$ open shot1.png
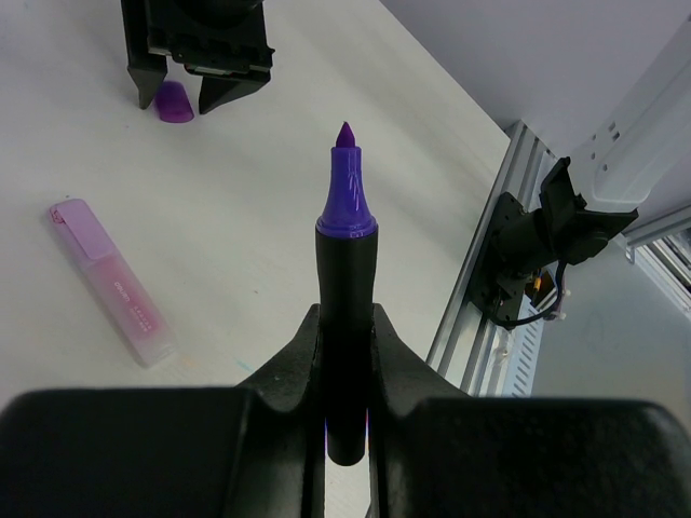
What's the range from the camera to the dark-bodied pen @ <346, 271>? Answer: Roughly 108 millimeters from the viewpoint.
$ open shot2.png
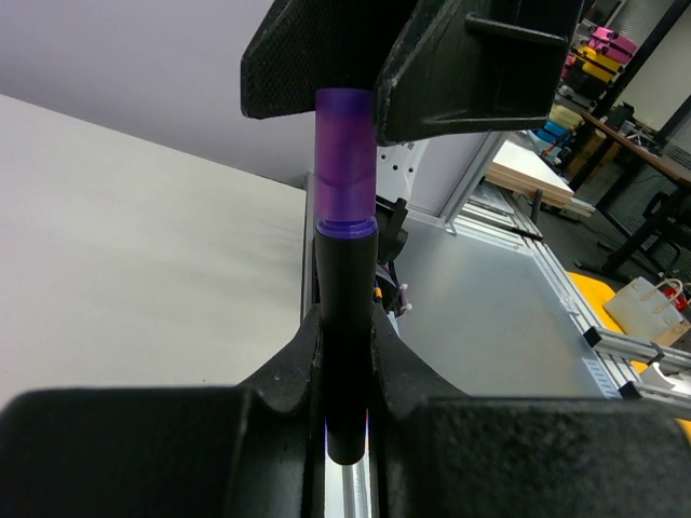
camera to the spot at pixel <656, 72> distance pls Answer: 4007 millimeters, roughly.
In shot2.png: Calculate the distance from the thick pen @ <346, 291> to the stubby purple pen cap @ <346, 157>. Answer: Roughly 34 millimeters.
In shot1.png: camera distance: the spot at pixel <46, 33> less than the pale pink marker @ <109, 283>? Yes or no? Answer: no
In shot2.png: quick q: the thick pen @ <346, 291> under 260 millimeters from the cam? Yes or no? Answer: yes
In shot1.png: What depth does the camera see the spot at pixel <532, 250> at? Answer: Looks like 460 millimeters.
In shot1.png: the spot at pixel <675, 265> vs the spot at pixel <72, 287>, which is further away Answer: the spot at pixel <675, 265>
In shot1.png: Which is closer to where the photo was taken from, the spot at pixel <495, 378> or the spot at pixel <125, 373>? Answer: The spot at pixel <125, 373> is closer.
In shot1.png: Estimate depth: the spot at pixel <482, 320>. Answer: Roughly 449 millimeters.
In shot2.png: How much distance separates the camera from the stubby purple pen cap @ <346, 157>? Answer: Its depth is about 99 millimeters.
